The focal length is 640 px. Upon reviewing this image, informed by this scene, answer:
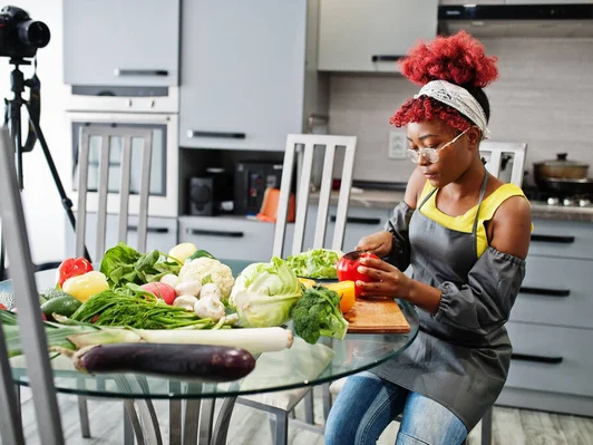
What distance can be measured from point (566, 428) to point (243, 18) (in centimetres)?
221

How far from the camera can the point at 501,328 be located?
5.16 feet

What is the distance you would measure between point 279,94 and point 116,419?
5.01ft

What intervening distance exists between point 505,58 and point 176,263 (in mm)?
2240

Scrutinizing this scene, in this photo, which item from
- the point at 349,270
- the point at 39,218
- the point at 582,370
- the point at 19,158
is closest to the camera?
the point at 349,270

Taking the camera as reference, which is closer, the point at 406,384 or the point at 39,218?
the point at 406,384

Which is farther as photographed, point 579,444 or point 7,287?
point 579,444

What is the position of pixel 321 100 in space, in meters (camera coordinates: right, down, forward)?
(0.13, -0.61, 3.20)

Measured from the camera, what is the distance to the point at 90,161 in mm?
3079

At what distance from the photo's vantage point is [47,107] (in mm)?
3531

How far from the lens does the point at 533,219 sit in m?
2.59

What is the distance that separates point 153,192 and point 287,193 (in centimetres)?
96

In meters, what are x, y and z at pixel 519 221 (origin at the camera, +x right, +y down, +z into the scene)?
(0.50, 0.00, 1.44)

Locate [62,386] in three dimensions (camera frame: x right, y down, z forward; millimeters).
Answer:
(-345, 242, 950)

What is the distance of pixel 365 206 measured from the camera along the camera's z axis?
9.10ft

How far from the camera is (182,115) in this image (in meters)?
3.00

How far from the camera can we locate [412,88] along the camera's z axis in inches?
127

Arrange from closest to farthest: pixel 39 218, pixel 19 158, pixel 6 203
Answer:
pixel 6 203 → pixel 19 158 → pixel 39 218

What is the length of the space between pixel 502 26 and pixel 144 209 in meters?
1.79

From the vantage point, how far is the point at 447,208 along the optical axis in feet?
5.30

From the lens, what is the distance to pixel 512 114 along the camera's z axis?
3153 millimetres

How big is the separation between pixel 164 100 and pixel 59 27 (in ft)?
3.03

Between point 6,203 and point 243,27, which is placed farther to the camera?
point 243,27
